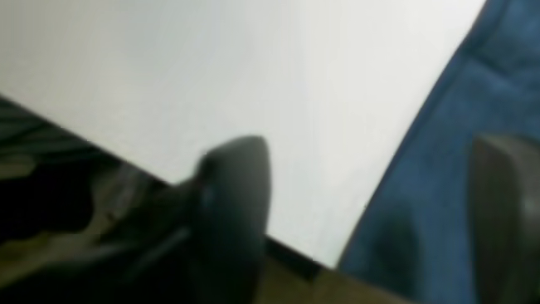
What distance separates the spot at pixel (271, 124) from the camera? Answer in cm. That's 18 cm.
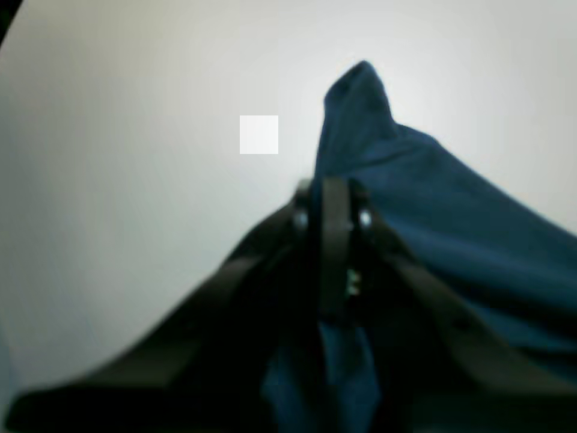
What distance separates the spot at pixel (461, 159) from the camera? Answer in cm. That's 17 cm.
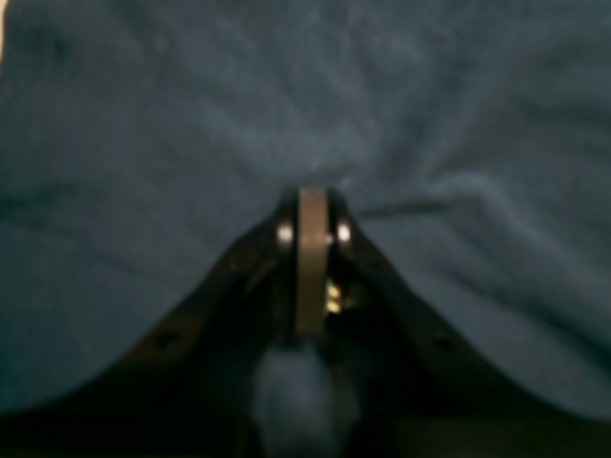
What distance separates the spot at pixel (428, 434) from the camera? Answer in cm. That's 4 cm.
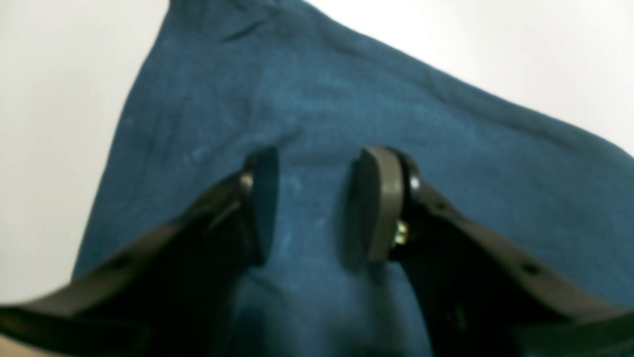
What distance separates the spot at pixel (384, 60) from the camera? Answer in cm. That's 13 cm.
